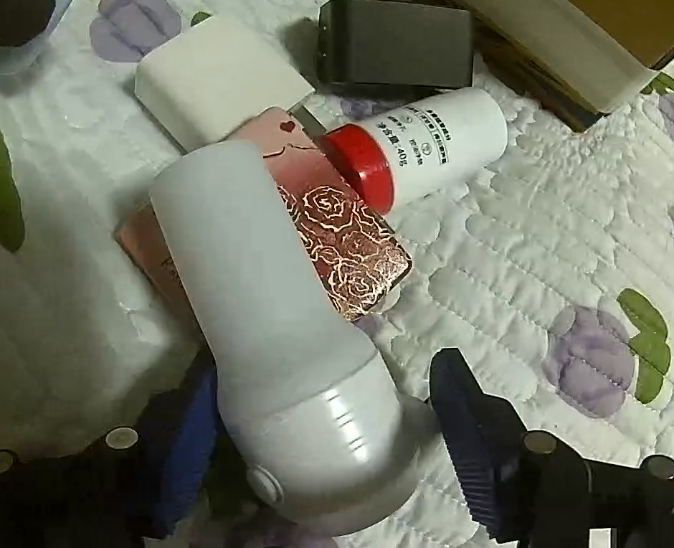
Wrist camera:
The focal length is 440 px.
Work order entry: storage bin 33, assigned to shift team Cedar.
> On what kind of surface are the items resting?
The items are resting on a white quilted fabric with a floral print.
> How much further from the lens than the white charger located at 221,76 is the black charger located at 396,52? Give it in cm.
2.3 cm
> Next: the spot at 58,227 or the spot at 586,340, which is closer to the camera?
The spot at 58,227
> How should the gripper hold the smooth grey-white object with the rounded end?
Gently but firmly, around its sides.
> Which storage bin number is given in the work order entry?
The work order entry gives storage bin number 33.
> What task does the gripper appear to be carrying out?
The gripper appears to be grasping, or about to grasp, a grey-white object from among a group of small items.
